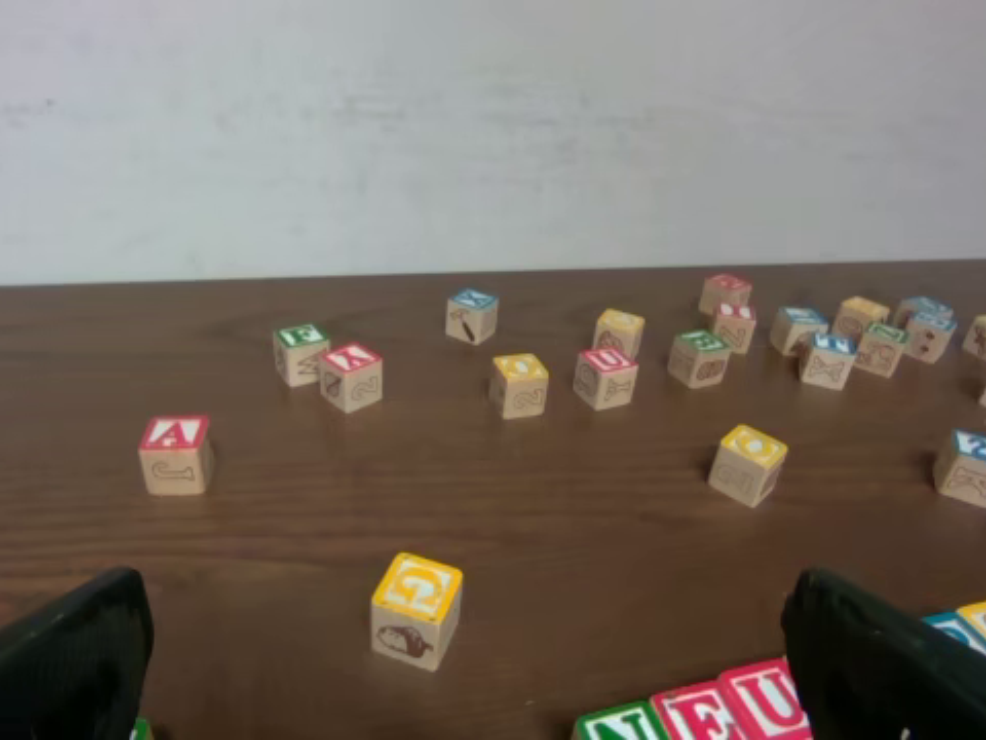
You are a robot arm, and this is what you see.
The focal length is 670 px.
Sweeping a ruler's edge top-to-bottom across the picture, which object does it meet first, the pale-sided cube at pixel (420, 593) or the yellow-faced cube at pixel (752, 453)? the yellow-faced cube
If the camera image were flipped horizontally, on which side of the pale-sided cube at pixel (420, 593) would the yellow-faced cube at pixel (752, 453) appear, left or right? left
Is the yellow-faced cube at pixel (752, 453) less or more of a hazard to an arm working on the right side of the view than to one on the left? more
